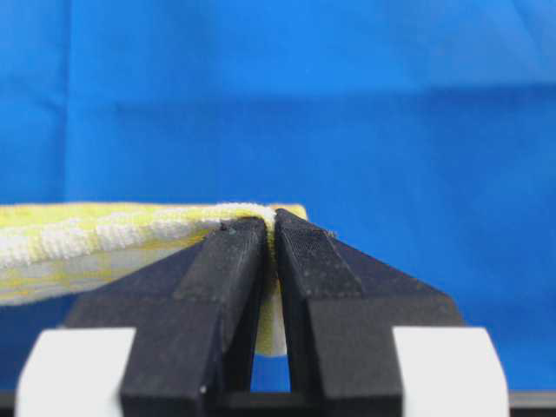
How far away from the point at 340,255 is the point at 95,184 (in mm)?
156

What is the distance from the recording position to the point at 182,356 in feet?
0.256

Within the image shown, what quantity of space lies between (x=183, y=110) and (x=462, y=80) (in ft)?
0.468

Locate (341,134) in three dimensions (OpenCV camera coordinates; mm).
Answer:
(35, -34, 261)

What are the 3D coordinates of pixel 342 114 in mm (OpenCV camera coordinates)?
(37, -44, 266)

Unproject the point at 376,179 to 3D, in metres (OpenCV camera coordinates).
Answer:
(0.050, -0.012, 0.253)

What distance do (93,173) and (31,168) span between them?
0.089ft

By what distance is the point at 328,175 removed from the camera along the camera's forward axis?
0.252 m

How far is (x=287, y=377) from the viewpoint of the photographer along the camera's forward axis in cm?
21.8

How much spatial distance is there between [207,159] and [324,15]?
0.362 feet

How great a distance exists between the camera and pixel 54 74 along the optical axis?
0.266m

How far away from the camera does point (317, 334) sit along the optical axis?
0.087 m

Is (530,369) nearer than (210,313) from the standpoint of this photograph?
No

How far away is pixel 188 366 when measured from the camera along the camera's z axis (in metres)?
0.076

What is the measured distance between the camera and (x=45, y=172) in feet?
0.794

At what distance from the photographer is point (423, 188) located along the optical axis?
253mm

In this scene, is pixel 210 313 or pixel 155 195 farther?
pixel 155 195

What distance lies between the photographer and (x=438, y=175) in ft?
0.841

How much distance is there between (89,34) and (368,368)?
0.823ft

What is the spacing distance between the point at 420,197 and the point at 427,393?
0.188 meters
